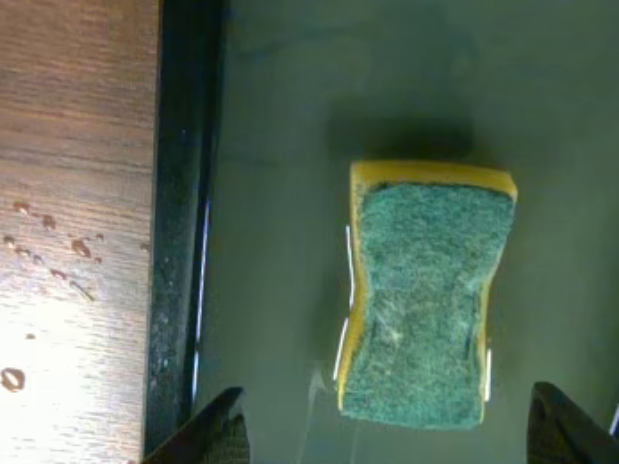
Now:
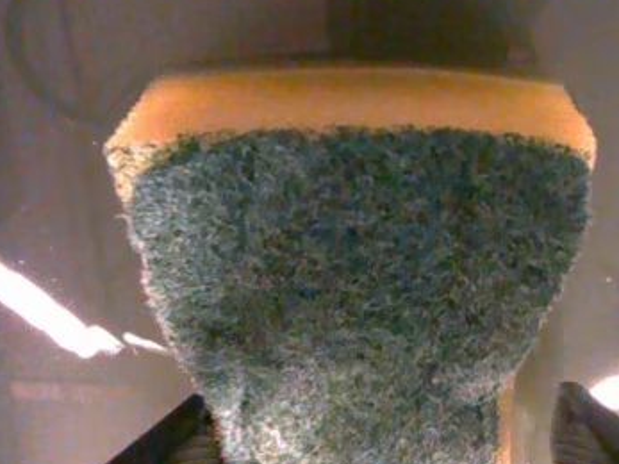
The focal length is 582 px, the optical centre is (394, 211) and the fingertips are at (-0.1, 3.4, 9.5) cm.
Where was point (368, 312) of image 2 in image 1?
[437, 245]
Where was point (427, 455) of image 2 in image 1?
[452, 312]
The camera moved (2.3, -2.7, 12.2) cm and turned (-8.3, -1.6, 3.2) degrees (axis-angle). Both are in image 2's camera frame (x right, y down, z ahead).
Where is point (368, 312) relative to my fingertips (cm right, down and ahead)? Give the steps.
Same point in image 1: (437, 245)
Lens distortion: small
With the camera's turn undone = (437, 245) rotated by (8.3, 1.6, -3.2) degrees = (453, 158)
Parallax in y = 158 − 312 = -154 px
Pixels from centre = 158 − 211 = -53 px
Depth = (focal length × move down − pixels from centre × move ahead) / parallax = (582 × (-2.7) − (-53) × 12.2) / (-154) = (-1571.4 − (-646.6)) / (-154) = -924.8 / (-154) = 6.0 cm
Right of the camera = (x − centre x) × depth / focal length = (368 − 394) × 6.0 / 582 = -0.3 cm
Down from the camera = (y − centre y) × depth / focal length = (312 − 211) × 6.0 / 582 = 1.0 cm
From the fingertips = (right, down, depth) − fingertips = (-0.3, 1.0, 6.0) − (-0.1, 3.4, 9.5) = (-0.2, -2.4, -3.5) cm
Between the fingers? no
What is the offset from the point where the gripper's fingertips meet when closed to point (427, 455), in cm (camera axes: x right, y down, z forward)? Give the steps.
Same point in image 1: (452, 312)
Lens distortion: small
With the camera's turn undone = (452, 312) rotated by (8.3, 1.6, -3.2) degrees = (471, 223)
Parallax in y = 223 − 455 = -232 px
Pixels from centre = 223 − 211 = 12 px
Depth = (focal length × move down − pixels from centre × move ahead) / parallax = (582 × (-2.7) − 12 × 12.2) / (-232) = (-1571.4 − 146.4) / (-232) = -1717.8 / (-232) = 7.4 cm
Right of the camera = (x − centre x) × depth / focal length = (427 − 394) × 7.4 / 582 = 0.4 cm
Down from the camera = (y − centre y) × depth / focal length = (455 − 211) × 7.4 / 582 = 3.1 cm
From the fingertips = (right, down, depth) − fingertips = (0.4, 3.1, 7.4) − (-0.1, 3.4, 9.5) = (0.5, -0.3, -2.1) cm
Between the fingers? maybe
